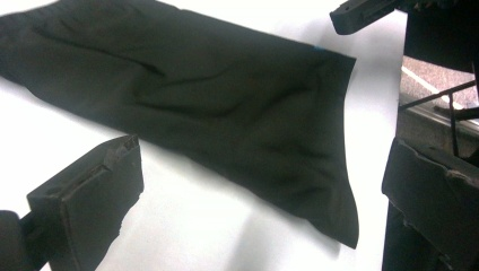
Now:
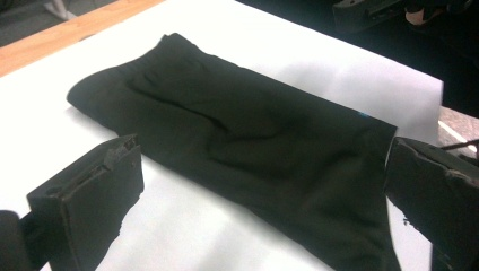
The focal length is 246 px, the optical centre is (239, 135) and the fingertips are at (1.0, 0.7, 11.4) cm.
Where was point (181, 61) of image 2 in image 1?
[108, 5]
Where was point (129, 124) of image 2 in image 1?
[39, 75]
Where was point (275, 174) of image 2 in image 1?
[215, 115]
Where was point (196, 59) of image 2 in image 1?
[127, 3]
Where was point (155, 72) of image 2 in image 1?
[74, 17]
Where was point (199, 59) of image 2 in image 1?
[132, 3]
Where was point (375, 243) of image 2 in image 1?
[326, 174]
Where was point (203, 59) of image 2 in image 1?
[137, 3]
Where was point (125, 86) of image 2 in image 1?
[34, 32]
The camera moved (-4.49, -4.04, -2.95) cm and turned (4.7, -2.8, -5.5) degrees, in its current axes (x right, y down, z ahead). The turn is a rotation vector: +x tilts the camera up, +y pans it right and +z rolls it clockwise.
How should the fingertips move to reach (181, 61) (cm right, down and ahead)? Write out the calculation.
Match in image 1: (108, 5)
Lens distortion: small
Without the rotation = (108, 5) rotated by (-4.7, 2.8, 5.5) degrees = (139, 22)
Shift in x = 139 - 181 = -42 px
Pixels from centre = 139 - 239 = -100 px
Depth = (focal length * move right - pixels from centre * move ahead) / shift = (246 * (-4.49) - (-100) * (-2.95)) / (-42) = (-1104.54 - 295) / (-42) = -1399.54 / (-42) = 33.3 cm
Right of the camera = (x - centre x) * depth / focal length = (181 - 239) * 33.3 / 246 = -7.9 cm
Down from the camera = (y - centre y) * depth / focal length = (61 - 135) * 33.3 / 246 = -10.0 cm
From the fingertips = (right, down, depth) - fingertips = (-7.9, -10.0, 33.3) - (1.0, 0.7, 11.4) = (-8.9, -10.7, 21.9) cm
If I closed now, would that point be between the fingertips? no
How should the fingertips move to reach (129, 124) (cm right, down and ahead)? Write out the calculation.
Match in image 1: (39, 75)
Lens distortion: small
Without the rotation = (39, 75) rotated by (-4.7, 2.8, 5.5) degrees = (67, 81)
Shift in x = 67 - 129 = -62 px
Pixels from centre = 67 - 239 = -172 px
Depth = (focal length * move right - pixels from centre * move ahead) / shift = (246 * (-4.49) - (-172) * (-2.95)) / (-62) = (-1104.54 - 507.4) / (-62) = -1611.94 / (-62) = 26.0 cm
Right of the camera = (x - centre x) * depth / focal length = (129 - 239) * 26.0 / 246 = -11.6 cm
Down from the camera = (y - centre y) * depth / focal length = (124 - 135) * 26.0 / 246 = -1.2 cm
From the fingertips = (right, down, depth) - fingertips = (-11.6, -1.2, 26.0) - (1.0, 0.7, 11.4) = (-12.6, -1.9, 14.6) cm
If I closed now, would that point be between the fingertips? no
